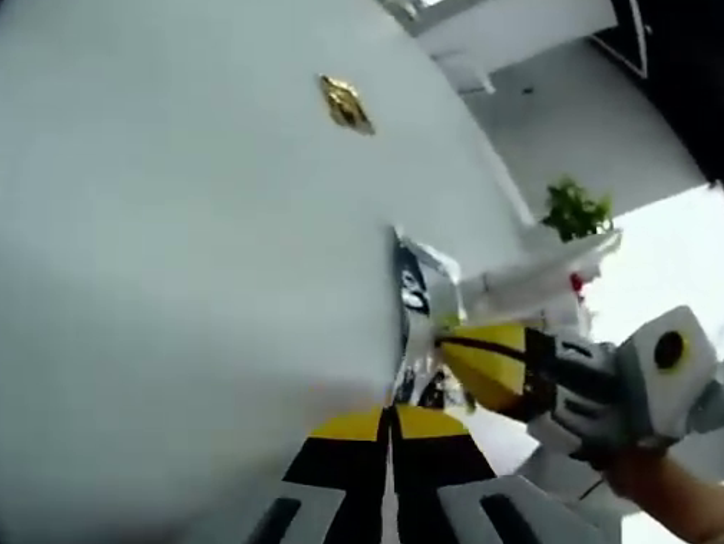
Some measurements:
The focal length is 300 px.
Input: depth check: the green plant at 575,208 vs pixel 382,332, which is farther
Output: My answer is the green plant at 575,208.
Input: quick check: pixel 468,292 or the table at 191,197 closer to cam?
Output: Closer: the table at 191,197
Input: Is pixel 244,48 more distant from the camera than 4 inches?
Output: Yes.
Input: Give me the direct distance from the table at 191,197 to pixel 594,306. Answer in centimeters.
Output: Close to 256 centimeters.
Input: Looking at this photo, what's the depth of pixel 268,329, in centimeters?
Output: The camera is 14 centimeters from pixel 268,329.
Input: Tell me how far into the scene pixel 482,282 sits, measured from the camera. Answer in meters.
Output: Maybe 0.30 meters.
